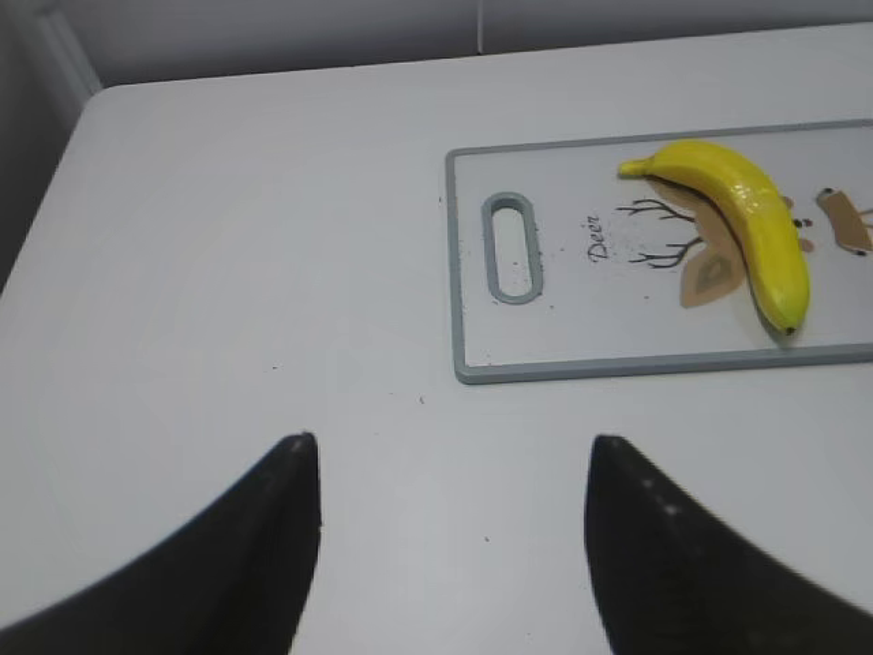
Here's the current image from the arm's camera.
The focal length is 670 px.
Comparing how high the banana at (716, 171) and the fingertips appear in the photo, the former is higher.
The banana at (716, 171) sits 0.445 metres from the gripper's fingertips.
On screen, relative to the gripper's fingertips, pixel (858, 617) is lower.
